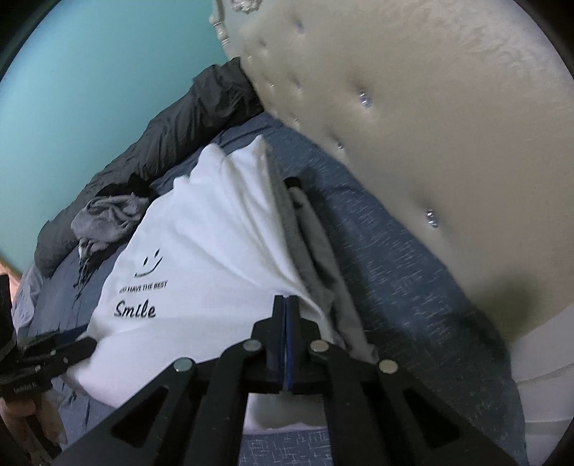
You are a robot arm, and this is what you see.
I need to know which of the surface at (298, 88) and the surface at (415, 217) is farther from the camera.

The surface at (298, 88).

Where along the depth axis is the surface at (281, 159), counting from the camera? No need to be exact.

~38 cm.

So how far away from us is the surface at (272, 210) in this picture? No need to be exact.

~16 cm.

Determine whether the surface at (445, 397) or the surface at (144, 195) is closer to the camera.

The surface at (445, 397).

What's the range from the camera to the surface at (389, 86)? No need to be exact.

~11 cm.

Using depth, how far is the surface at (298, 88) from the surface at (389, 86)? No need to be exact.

~21 cm.

